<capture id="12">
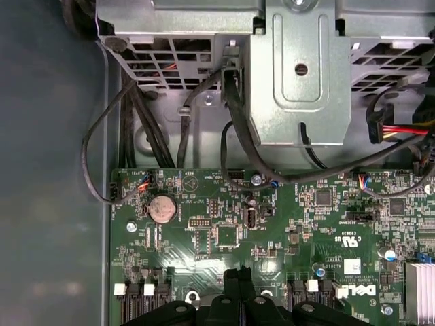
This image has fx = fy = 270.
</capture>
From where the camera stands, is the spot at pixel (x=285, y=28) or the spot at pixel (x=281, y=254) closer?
the spot at pixel (x=285, y=28)
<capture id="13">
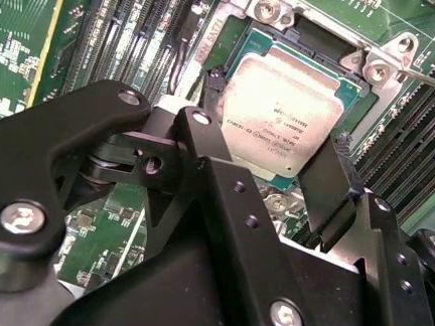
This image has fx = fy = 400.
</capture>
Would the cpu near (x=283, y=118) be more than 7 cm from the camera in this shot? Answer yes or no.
yes
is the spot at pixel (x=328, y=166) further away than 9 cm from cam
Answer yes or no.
yes
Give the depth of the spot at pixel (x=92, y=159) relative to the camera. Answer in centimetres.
10.4 cm
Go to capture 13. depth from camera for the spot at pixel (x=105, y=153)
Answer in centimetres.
10.3 cm
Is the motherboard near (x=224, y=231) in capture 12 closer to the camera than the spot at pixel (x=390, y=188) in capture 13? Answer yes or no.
no
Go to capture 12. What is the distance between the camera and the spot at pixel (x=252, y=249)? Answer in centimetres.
20.4 cm
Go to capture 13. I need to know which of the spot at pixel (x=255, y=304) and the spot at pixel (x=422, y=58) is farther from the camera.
the spot at pixel (x=422, y=58)
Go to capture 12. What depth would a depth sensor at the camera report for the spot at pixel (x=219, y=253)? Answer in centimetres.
20.4 cm
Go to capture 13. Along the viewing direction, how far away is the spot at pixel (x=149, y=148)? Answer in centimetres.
10.7 cm
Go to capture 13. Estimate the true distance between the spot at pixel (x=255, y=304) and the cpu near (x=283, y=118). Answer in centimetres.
9.1 cm
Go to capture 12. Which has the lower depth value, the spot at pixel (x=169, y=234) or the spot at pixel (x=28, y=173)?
the spot at pixel (x=28, y=173)
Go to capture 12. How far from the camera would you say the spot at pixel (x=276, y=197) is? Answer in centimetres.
20.6 cm
